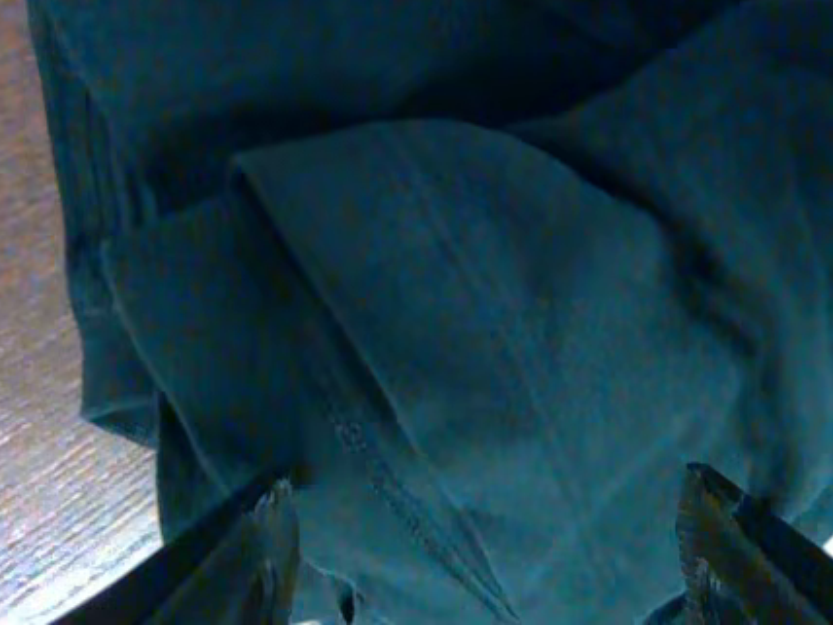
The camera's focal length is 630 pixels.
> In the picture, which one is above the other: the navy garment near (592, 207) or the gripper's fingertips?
the navy garment near (592, 207)
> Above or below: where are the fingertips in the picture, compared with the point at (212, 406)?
below
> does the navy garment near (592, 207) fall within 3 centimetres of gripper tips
nope
